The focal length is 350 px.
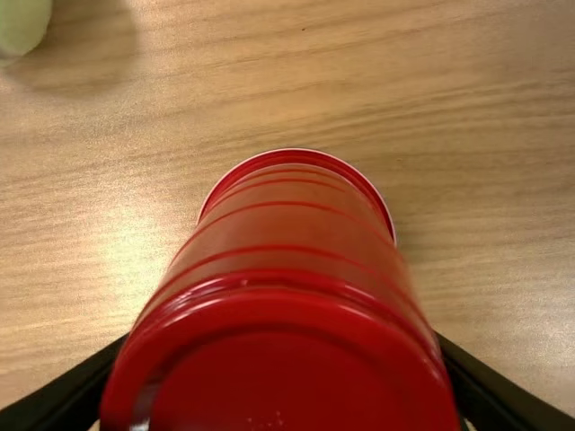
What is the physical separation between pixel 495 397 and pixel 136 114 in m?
0.165

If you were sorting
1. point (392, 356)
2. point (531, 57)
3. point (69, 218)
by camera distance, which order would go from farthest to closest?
1. point (69, 218)
2. point (531, 57)
3. point (392, 356)

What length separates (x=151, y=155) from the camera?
6.41 inches

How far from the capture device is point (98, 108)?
0.160 meters

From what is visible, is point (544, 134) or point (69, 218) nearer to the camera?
point (544, 134)

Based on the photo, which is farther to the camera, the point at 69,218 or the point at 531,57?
the point at 69,218

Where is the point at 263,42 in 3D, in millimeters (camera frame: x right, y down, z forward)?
(-8, -76, 150)

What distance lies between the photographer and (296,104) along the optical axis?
6.08 inches

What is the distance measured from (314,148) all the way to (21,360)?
0.640 ft

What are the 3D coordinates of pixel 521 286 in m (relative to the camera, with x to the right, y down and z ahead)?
(0.115, 0.033, 0.165)

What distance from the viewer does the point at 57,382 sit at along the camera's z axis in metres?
0.067

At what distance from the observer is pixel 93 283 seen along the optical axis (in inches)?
7.00

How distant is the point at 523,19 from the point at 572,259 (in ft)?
0.360

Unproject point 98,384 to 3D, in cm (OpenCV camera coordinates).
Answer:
(-4.1, 3.8, 7.8)

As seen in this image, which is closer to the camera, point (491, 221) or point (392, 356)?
point (392, 356)

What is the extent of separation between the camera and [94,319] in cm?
18.2

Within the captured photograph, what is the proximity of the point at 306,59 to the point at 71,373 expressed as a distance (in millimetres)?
139

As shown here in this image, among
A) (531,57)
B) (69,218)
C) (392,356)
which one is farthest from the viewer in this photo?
(69,218)

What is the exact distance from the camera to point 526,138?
0.152 m

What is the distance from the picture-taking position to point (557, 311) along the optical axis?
0.166m

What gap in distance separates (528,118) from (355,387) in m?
0.148

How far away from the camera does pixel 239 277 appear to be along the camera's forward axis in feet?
0.200

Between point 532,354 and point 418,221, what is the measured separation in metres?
0.091
